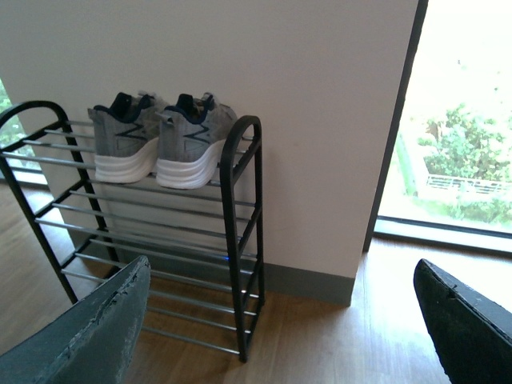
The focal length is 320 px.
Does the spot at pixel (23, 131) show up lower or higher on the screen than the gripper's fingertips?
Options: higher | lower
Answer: higher
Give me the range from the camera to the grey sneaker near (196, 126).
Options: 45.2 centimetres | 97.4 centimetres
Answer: 45.2 centimetres
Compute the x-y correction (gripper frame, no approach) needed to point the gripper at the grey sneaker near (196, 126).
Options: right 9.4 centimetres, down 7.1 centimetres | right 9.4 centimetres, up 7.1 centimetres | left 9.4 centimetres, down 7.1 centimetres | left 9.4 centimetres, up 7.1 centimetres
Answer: left 9.4 centimetres, down 7.1 centimetres
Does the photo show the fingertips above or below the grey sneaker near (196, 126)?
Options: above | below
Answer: below
